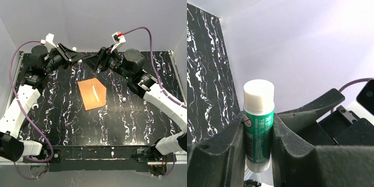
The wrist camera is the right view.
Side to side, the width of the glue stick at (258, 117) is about 18 millimetres.
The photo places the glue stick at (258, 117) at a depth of 99 millimetres.
